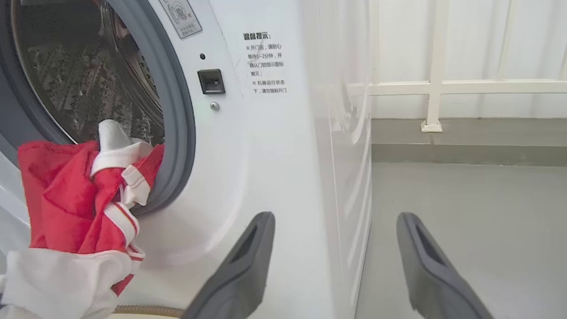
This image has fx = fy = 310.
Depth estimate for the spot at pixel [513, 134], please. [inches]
Approx. 35.5 inches
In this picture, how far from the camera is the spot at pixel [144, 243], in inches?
Approx. 17.1 inches
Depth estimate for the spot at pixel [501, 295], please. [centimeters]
Approx. 50.1 centimeters
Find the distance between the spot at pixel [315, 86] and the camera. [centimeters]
Approx. 25.1 centimeters
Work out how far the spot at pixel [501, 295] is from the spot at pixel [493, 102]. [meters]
Approx. 0.740 meters
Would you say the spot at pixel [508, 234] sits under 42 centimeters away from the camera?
Nope
